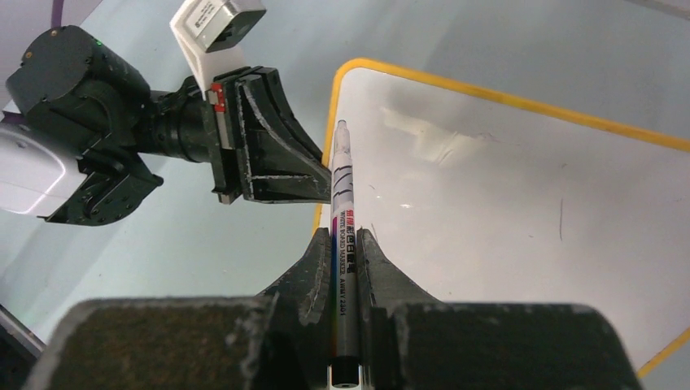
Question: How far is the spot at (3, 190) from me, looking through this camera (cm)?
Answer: 22.6

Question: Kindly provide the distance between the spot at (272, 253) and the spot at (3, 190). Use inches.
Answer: 8.7

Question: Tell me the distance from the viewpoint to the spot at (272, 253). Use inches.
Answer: 15.1

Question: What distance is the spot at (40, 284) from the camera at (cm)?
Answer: 40.5

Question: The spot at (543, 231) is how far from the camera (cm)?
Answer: 24.8

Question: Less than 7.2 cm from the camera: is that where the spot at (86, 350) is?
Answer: yes

